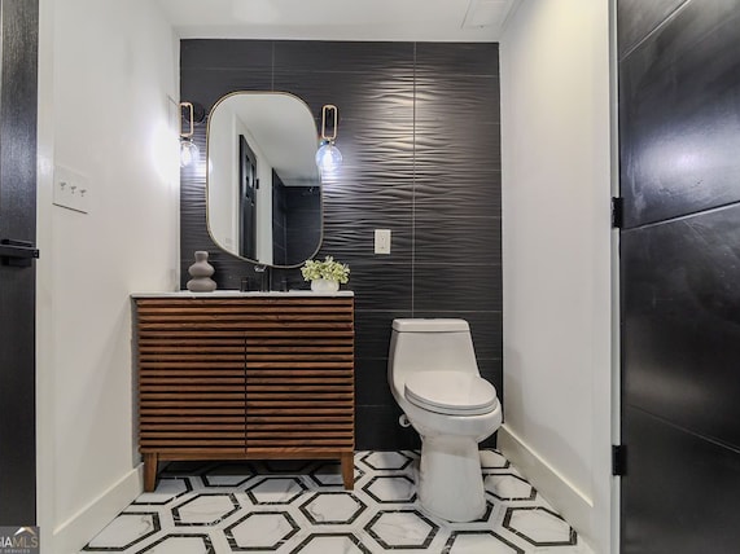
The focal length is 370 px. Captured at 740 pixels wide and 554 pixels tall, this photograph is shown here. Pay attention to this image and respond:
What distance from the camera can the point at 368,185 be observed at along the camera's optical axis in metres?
2.05

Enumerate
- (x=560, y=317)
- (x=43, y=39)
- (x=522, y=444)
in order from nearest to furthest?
(x=43, y=39) < (x=560, y=317) < (x=522, y=444)

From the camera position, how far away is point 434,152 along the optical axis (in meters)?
2.07

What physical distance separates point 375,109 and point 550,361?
1556 mm

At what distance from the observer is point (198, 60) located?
2.04m

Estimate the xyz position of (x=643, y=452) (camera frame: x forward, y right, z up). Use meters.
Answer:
(1.07, 0.78, -0.50)

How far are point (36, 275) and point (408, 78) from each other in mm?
1887

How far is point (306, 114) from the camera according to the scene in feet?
6.76

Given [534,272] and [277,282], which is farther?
[277,282]

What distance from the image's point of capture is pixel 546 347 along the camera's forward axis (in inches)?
63.0

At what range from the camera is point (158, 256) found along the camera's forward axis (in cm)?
182

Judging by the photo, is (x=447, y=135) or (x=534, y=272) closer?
(x=534, y=272)

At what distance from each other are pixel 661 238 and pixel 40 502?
1.87 m

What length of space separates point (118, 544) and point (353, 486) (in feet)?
2.80

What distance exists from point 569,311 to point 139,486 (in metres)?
1.89

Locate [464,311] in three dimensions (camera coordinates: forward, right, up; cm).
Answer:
(206, 52, -19)

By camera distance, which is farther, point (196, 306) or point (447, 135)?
point (447, 135)

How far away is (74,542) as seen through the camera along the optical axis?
1.21m

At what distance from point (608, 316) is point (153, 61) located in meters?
2.21

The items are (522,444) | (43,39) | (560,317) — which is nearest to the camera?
(43,39)

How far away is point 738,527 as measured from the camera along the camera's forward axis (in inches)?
31.4

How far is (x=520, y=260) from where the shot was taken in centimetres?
186

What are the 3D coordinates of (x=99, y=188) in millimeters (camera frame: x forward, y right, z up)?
(1384, -998, 327)
